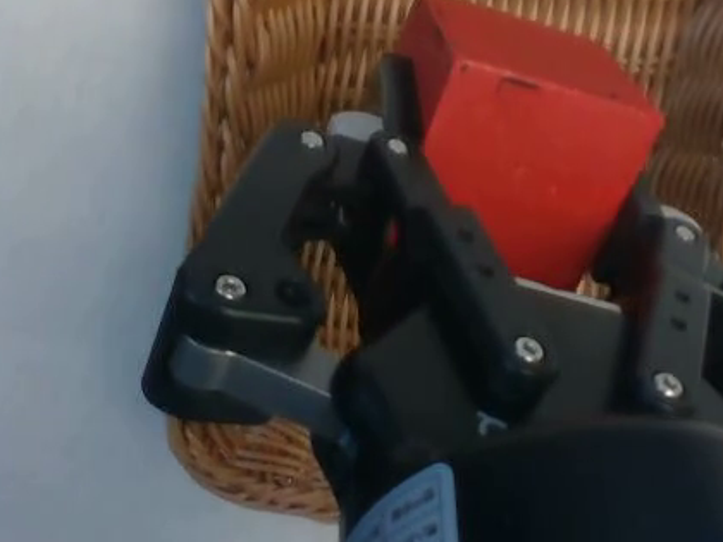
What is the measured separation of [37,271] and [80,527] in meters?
0.13

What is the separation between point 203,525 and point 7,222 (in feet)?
0.54

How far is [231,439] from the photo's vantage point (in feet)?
1.34

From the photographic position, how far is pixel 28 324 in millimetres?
452

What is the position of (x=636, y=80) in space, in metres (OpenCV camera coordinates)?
(0.099, -0.069, 0.379)

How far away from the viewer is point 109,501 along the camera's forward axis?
486 mm

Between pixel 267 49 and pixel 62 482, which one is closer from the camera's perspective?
pixel 267 49

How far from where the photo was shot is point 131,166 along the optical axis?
1.377 ft

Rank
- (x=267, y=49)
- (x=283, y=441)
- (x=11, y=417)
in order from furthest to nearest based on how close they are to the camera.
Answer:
(x=11, y=417) → (x=283, y=441) → (x=267, y=49)

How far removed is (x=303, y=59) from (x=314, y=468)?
6.24 inches

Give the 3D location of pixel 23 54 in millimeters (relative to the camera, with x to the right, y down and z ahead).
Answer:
(-129, -83, 405)

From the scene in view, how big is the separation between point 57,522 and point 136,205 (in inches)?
6.57

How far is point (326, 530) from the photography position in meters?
0.48

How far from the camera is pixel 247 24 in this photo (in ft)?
1.10

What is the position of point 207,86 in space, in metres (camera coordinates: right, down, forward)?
(-0.050, -0.060, 0.344)

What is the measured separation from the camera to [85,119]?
414 millimetres

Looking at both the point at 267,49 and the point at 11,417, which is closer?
the point at 267,49

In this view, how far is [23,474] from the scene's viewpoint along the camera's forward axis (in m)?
0.48

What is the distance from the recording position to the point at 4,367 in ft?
1.51

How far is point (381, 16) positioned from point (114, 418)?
21.6 centimetres

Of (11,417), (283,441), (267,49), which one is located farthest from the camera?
(11,417)

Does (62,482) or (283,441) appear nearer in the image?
(283,441)

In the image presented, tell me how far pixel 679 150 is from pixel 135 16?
20.6cm
